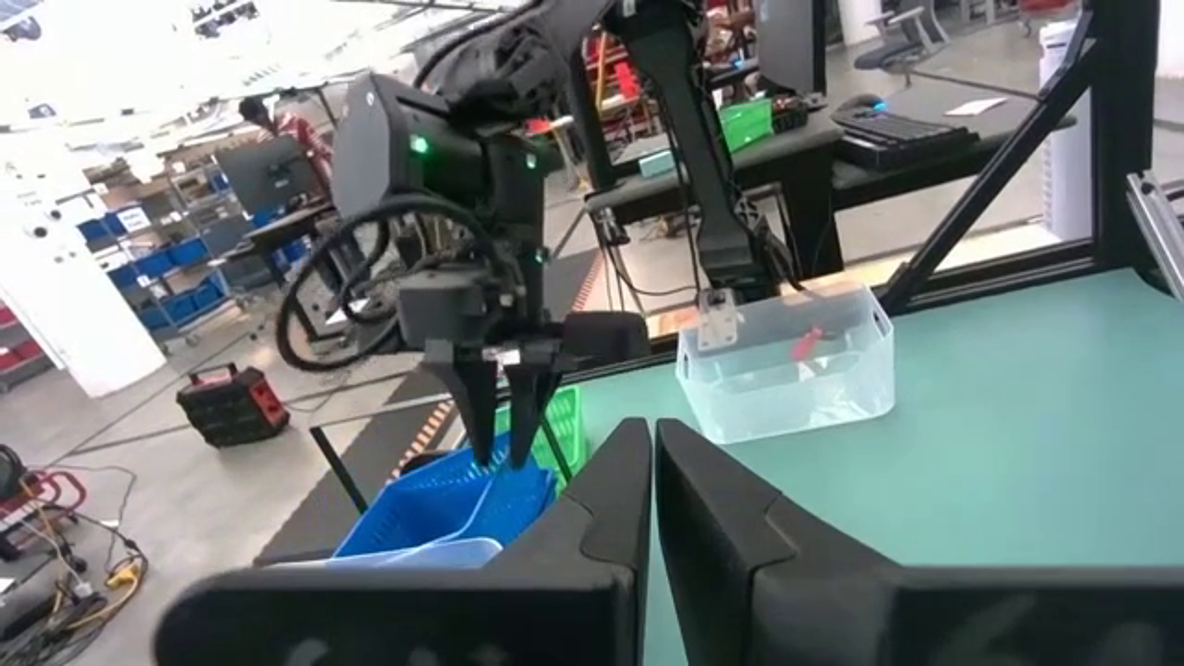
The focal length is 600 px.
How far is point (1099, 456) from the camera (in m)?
0.427
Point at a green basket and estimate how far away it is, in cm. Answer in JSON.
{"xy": [746, 119], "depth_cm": 108.9}
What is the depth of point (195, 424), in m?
3.385
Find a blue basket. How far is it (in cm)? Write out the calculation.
Position in the image: (457, 500)
Opposite edges: (341, 544), (552, 474)
Apparent span = √((552 - 341)² + (544 - 474)²) = 222 px
Physical span ≈ 16.6 cm
Depth = focal length · physical span / apparent span = 600 · 16.6 / 222 = 44.9 cm
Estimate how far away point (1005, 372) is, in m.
0.539
